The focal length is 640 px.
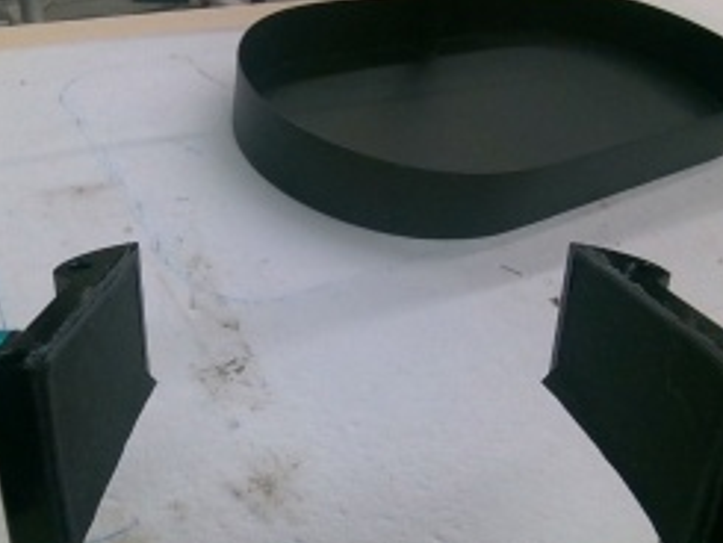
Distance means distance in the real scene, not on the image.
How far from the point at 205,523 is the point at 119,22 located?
0.29 meters

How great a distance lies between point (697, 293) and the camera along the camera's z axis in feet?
0.83

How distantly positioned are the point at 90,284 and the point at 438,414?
12.5cm

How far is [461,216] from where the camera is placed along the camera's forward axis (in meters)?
0.24

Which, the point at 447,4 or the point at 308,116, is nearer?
the point at 308,116

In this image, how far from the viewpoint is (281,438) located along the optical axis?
0.17 meters

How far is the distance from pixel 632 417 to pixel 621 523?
95mm

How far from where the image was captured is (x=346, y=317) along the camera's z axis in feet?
0.68

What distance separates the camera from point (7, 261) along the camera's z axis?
19.8cm

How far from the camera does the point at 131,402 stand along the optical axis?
93 millimetres

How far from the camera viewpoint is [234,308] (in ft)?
0.66

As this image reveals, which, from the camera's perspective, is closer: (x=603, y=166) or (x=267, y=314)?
(x=267, y=314)

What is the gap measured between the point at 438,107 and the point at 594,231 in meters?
0.10

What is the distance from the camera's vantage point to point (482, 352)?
8.18 inches

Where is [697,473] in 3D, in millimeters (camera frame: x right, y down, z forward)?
(40, 24, 80)

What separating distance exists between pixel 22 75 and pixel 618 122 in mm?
299

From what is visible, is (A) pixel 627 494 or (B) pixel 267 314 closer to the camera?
(A) pixel 627 494

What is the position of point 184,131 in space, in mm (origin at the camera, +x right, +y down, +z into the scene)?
(-77, -61, 273)

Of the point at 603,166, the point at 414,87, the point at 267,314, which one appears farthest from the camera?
the point at 414,87

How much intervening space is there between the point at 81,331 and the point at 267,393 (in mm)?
109

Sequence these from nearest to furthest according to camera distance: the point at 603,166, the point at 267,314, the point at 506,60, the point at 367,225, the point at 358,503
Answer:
the point at 358,503 → the point at 267,314 → the point at 367,225 → the point at 603,166 → the point at 506,60

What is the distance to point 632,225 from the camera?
279 mm

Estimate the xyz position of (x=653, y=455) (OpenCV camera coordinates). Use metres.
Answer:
(0.038, 0.024, 0.088)
